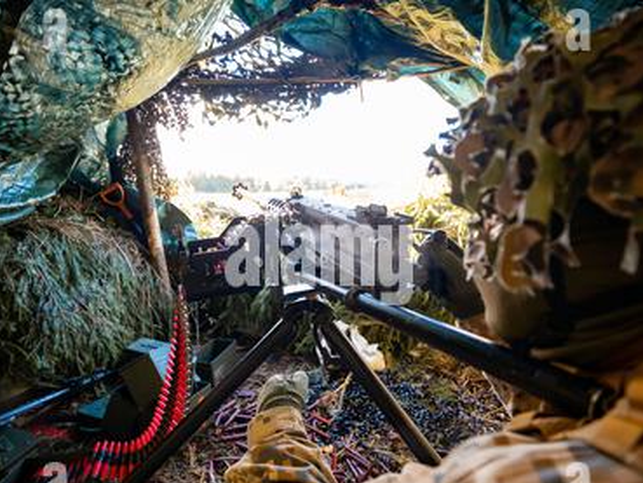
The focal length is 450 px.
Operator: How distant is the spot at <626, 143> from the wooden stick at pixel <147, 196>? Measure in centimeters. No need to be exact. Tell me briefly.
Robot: About 155 centimeters apart.
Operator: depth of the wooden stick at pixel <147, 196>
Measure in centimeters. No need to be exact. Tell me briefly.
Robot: Estimated at 162 centimeters.
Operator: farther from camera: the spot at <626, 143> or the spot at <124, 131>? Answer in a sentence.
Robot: The more distant is the spot at <124, 131>.
